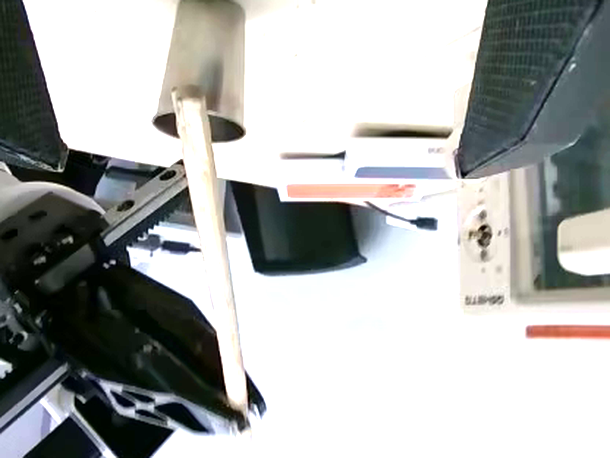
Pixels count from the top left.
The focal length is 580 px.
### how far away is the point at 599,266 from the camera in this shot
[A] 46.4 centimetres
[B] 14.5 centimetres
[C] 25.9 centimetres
[C]

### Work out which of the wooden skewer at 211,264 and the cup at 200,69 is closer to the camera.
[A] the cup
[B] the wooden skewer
[B]

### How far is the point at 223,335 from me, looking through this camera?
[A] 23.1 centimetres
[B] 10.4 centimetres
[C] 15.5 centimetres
[C]

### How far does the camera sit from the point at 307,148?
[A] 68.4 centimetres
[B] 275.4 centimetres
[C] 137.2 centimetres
[A]

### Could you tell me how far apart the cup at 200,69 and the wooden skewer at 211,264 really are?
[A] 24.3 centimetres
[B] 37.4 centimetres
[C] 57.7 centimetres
[A]

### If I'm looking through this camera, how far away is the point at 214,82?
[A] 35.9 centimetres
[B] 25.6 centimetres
[A]

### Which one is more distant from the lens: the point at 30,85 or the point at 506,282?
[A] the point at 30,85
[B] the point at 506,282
[B]

